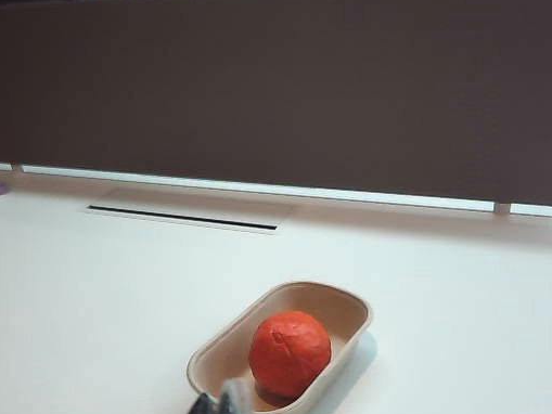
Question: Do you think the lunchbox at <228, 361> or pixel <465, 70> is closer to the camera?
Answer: lunchbox at <228, 361>

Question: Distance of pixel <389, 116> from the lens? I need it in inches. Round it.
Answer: 29

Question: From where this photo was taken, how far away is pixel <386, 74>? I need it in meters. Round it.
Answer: 0.72

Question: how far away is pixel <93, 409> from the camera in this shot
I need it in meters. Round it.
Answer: 0.45

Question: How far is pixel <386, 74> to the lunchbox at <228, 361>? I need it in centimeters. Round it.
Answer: 47

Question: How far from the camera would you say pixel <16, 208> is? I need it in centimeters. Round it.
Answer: 92

